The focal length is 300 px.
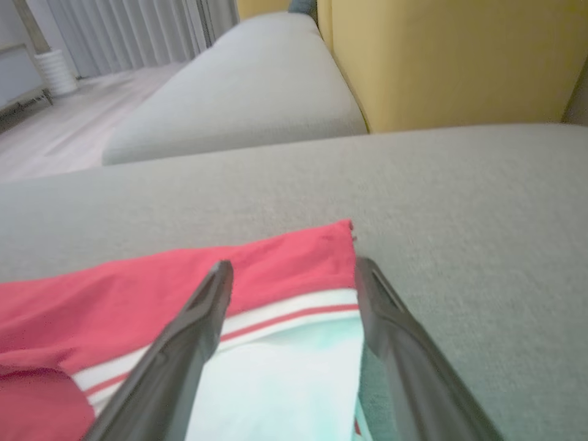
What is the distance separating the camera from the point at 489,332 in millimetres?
168

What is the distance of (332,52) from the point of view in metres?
1.252

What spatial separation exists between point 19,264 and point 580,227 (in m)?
0.473

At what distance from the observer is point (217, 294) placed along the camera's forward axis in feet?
0.297

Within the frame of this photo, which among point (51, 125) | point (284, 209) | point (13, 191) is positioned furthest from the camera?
point (51, 125)

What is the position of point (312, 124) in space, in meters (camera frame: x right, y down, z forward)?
(0.035, -0.182, 0.593)

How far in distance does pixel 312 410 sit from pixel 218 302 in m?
0.081

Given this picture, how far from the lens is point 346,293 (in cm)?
16.7

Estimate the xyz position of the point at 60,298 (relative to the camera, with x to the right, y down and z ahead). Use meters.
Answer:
(-0.149, 0.049, 0.183)

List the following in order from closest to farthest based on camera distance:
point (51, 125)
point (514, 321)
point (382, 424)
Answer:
1. point (382, 424)
2. point (514, 321)
3. point (51, 125)

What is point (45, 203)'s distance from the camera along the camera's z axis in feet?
1.173

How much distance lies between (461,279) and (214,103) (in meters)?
0.614

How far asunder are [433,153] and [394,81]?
0.755 ft

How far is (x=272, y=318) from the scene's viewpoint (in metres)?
0.166

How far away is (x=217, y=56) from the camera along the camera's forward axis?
114.6 centimetres

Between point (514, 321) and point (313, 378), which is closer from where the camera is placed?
point (313, 378)

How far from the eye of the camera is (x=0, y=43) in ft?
8.369

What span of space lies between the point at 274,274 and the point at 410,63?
0.446 meters

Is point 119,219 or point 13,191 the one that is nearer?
point 119,219

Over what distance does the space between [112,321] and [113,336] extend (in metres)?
0.012

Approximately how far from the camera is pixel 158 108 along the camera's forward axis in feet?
2.289

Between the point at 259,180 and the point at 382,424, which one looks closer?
the point at 382,424

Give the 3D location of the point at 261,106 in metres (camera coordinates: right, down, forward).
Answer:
(-0.066, -0.228, 0.625)
